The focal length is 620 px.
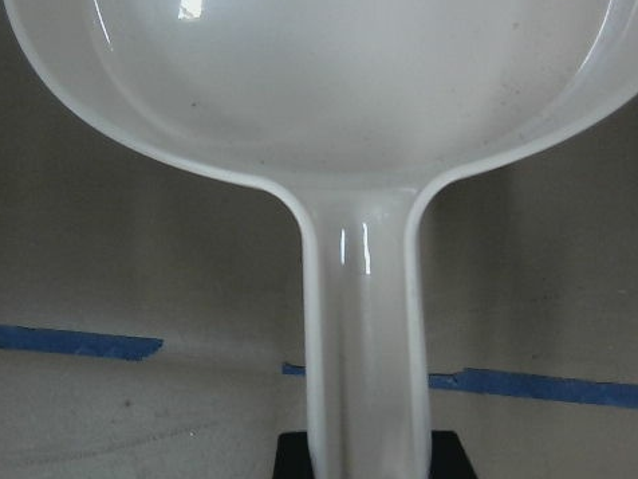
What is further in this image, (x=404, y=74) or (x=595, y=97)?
(x=404, y=74)

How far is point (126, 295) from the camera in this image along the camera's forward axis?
0.263 metres

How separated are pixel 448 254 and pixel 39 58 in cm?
16.4

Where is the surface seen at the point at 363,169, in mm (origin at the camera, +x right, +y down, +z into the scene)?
(16, -25, 221)

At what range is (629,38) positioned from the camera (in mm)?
200

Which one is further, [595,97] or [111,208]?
[111,208]

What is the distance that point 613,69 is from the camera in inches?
7.79

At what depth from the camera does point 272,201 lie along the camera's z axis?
0.258 m

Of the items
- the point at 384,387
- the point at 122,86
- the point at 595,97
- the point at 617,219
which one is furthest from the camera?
the point at 617,219

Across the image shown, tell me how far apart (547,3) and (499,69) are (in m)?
0.029

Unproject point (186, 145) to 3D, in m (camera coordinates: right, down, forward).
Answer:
(-0.046, -0.033, 0.217)

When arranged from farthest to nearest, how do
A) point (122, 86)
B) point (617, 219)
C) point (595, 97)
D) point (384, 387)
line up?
point (617, 219)
point (122, 86)
point (595, 97)
point (384, 387)

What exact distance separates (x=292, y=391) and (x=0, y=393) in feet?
0.415

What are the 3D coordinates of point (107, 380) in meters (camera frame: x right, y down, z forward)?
(-0.090, 0.060, 0.266)

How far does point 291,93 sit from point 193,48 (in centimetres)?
4.0

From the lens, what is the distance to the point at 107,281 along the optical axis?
263 millimetres

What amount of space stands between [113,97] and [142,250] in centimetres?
7.2

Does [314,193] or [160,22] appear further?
[160,22]

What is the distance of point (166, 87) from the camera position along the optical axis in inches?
9.00

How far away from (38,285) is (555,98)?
21.7 centimetres

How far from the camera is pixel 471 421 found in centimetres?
26.0

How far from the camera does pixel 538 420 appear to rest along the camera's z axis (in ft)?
0.849

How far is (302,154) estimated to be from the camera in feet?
0.736
